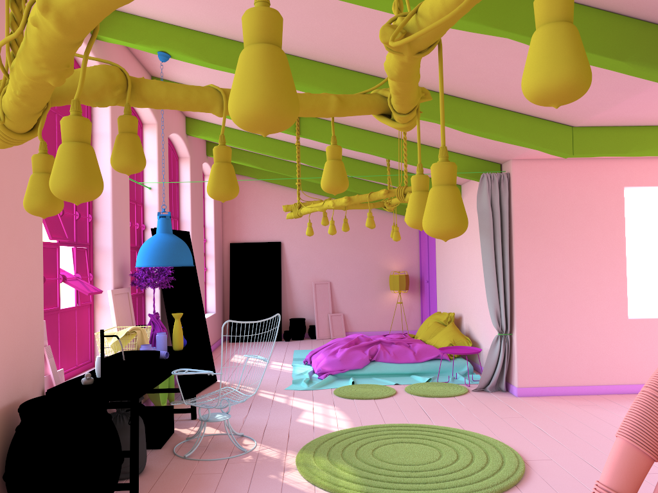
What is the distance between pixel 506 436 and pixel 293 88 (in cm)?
536

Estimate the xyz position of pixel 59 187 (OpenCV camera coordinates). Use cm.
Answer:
(-53, -13, 111)

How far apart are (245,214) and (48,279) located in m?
8.33

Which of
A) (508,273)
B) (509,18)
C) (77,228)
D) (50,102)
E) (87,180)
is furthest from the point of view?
(508,273)

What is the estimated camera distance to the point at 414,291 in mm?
13038

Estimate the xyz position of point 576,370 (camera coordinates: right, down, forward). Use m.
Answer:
(3.05, 1.45, 7.04)

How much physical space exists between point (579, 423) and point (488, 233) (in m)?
2.44

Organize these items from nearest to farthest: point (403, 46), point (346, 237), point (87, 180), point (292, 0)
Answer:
1. point (87, 180)
2. point (403, 46)
3. point (292, 0)
4. point (346, 237)

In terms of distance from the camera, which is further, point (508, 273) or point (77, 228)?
point (508, 273)

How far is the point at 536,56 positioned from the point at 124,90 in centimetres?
127

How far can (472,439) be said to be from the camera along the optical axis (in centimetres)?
521

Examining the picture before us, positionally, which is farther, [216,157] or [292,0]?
[292,0]

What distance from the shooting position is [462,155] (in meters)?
7.37

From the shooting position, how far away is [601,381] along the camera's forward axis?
7043 millimetres

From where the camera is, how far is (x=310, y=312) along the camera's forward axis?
12952mm

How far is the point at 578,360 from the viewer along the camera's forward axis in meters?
7.04

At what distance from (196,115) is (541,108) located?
5617 mm

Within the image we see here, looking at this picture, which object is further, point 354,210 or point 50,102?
point 354,210

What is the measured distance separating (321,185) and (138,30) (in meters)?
4.07

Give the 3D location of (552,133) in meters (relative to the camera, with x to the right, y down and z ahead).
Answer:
(2.10, -1.12, 5.36)

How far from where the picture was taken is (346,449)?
5008mm

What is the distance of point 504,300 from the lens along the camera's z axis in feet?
23.5

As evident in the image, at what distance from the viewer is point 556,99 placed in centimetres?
86
